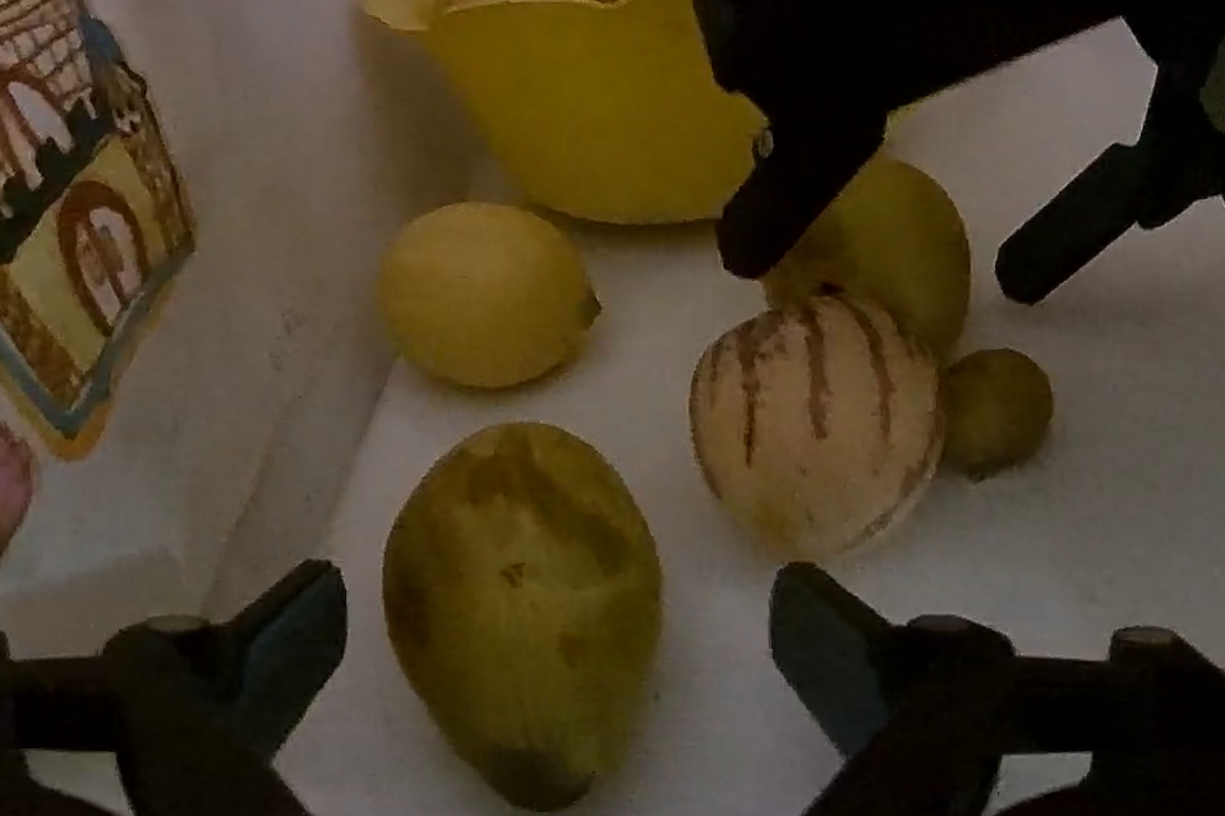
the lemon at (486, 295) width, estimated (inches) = 2.3
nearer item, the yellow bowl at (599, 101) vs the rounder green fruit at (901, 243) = rounder green fruit
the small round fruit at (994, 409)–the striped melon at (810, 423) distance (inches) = 1.9
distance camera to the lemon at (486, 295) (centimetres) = 25.2
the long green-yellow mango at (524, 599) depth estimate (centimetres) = 14.7
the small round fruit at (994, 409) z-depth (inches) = 7.2
